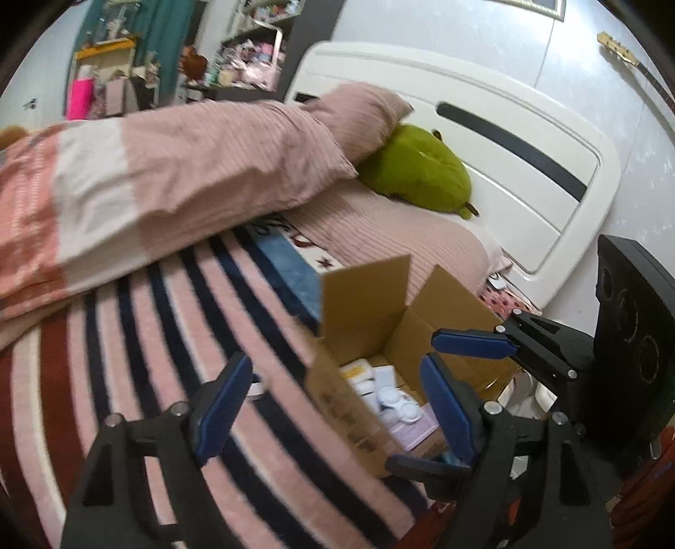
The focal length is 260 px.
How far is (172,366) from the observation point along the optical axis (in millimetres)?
278

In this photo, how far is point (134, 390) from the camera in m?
0.231

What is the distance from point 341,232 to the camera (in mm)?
526

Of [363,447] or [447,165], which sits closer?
[363,447]

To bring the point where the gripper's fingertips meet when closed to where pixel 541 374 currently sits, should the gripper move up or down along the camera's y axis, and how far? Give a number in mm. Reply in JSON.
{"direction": "down", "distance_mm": 22}

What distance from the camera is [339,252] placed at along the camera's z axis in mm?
525

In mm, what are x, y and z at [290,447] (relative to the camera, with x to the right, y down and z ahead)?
(-53, 186, 253)

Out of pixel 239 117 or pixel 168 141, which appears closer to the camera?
pixel 168 141

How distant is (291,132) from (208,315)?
1.236 feet

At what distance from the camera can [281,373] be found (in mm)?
325

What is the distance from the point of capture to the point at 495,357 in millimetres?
150

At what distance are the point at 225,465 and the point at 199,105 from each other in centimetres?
63.2

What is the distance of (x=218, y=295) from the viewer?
15.41 inches

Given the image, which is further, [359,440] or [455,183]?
[455,183]

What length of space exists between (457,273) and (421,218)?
18.6cm

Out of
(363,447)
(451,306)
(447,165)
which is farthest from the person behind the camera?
(447,165)

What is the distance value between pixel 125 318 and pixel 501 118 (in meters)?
0.991

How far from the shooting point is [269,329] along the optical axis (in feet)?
1.224

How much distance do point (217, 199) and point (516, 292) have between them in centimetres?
76.7

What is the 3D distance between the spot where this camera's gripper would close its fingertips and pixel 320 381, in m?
0.159

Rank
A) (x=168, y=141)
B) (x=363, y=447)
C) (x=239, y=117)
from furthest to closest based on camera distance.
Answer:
(x=239, y=117)
(x=168, y=141)
(x=363, y=447)

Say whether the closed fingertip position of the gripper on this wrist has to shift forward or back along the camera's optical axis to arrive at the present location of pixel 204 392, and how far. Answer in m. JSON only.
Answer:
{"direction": "back", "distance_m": 0.048}

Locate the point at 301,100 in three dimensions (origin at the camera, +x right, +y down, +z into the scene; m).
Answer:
(-0.175, -0.938, 1.062)

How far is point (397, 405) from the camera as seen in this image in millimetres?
289

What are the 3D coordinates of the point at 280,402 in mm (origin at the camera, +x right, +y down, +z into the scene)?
(-70, 145, 294)

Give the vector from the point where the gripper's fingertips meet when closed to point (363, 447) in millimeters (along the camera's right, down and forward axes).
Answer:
(30, 138, 106)

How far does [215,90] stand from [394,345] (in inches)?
54.65
